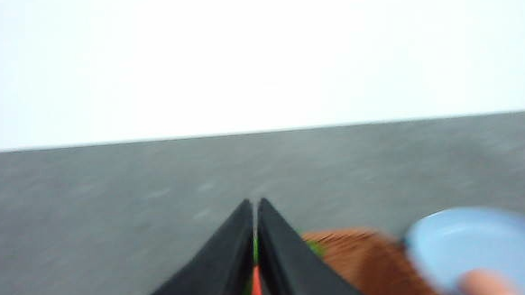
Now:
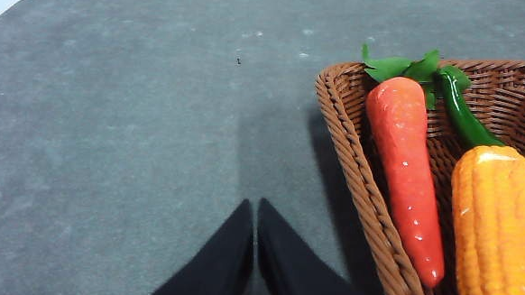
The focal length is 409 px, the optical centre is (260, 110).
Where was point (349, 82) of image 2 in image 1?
hidden
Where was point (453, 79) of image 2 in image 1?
hidden
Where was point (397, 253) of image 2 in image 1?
out of view
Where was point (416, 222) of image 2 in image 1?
out of view
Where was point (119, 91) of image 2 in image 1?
[27, 275]
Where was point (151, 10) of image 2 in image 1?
[58, 172]
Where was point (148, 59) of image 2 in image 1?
[55, 233]
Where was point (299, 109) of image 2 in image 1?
hidden
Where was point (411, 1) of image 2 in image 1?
[290, 148]
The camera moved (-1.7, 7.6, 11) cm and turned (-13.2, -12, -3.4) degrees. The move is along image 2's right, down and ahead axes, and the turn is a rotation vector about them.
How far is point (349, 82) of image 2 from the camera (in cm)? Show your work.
In image 1: hidden, so can't triangulate
Depth ≈ 32.1 cm
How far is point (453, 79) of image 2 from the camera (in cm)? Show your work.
In image 1: hidden, so can't triangulate
Depth ≈ 30.9 cm
